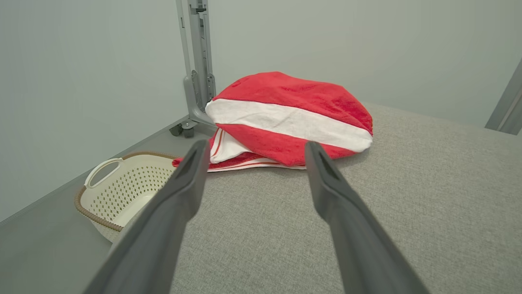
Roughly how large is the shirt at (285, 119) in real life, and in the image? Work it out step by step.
Actual size ≈ 21.4 cm
Edge pixels: (217, 122), (371, 116)
Size in the image = √((371 − 217)² + (122 − 116)²) = 154 px
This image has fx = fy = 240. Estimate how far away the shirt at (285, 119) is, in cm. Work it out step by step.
Depth = focal length × actual size ÷ size in the image = 240 × 21.4 ÷ 154 = 33.4 cm
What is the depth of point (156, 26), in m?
0.767
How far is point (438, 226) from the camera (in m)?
0.227
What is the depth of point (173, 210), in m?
0.073
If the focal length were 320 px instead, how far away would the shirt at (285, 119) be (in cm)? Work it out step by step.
Depth = focal length × actual size ÷ size in the image = 320 × 21.4 ÷ 154 = 44.5 cm
